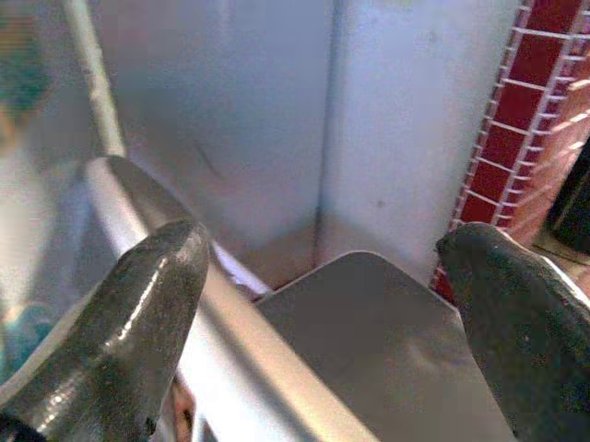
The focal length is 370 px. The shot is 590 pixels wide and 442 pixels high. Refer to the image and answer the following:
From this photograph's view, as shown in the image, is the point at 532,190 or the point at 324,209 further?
the point at 324,209

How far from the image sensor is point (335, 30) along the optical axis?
671mm

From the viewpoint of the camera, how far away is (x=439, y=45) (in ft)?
1.74

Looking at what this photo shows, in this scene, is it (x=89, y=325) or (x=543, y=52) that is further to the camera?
(x=543, y=52)

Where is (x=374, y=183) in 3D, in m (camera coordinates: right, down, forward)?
(0.152, -0.066, 0.723)

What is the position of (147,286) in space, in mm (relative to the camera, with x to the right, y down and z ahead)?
(-27, 13, 68)

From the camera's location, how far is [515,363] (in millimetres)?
71

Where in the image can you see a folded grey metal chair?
[387, 350]

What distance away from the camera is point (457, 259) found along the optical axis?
0.09 meters

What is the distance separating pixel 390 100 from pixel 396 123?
4.0 centimetres

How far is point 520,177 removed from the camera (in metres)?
0.48

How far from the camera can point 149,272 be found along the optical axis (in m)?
0.07

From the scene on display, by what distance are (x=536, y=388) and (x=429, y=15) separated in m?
0.58

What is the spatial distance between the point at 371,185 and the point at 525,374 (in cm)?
67.8

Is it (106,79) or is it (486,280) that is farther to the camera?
(106,79)

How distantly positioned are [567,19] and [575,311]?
0.46 meters

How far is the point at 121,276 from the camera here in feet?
0.23

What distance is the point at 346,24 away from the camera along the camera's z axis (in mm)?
658
